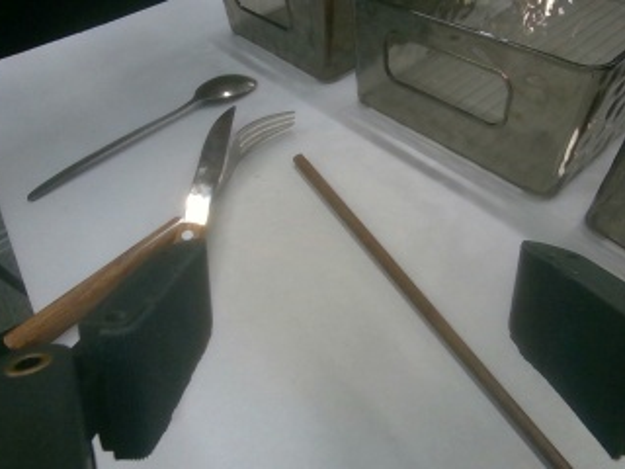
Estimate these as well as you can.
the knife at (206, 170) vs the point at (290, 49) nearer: The knife at (206, 170).
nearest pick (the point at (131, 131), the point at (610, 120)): The point at (610, 120).
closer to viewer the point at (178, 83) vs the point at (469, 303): The point at (469, 303).
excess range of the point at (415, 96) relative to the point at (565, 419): 10 centimeters.
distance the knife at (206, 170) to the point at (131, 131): 10 centimeters.
